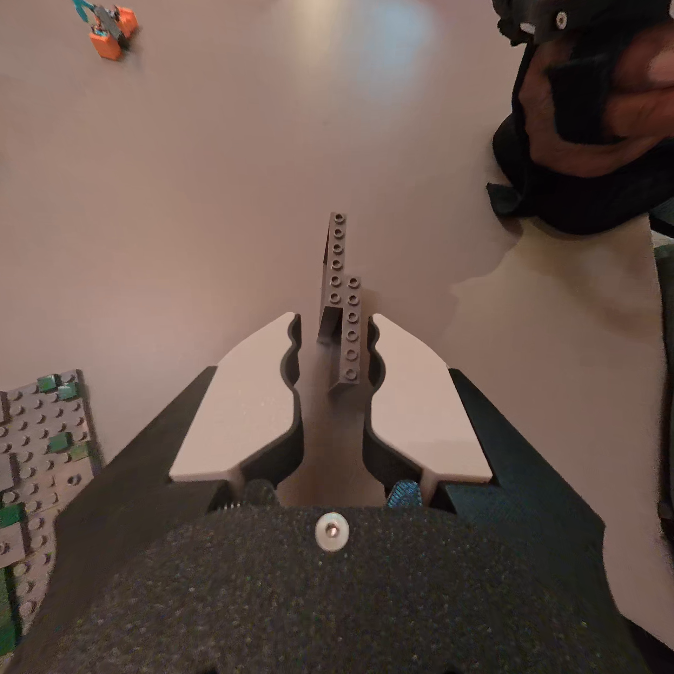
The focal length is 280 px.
How much more distant than the black fingerless glove at (597, 120) is the pale desk at (218, 182)? Answer in a sentence. -> It's 7.5 cm deeper.
The surface at (120, 175) or the surface at (540, 52): which one is farther away from the camera? Answer in a sentence. -> The surface at (120, 175) lies farther out.
Of the surface at (282, 11) and the surface at (145, 233), which has the smaller depth? Answer in a sentence. -> The surface at (145, 233) sits closer.
closest to cam between the surface at (44, 193) and the surface at (376, 48)? Answer in a sentence. -> The surface at (44, 193) sits closer.
Compute the depth of the surface at (620, 376) in camera coordinates. Answer in a sentence. -> It's 20.0 cm away.
Distance of the black fingerless glove at (597, 120) relative to the surface at (44, 193)? Tell me briefly. -> Just about 31.1 cm.
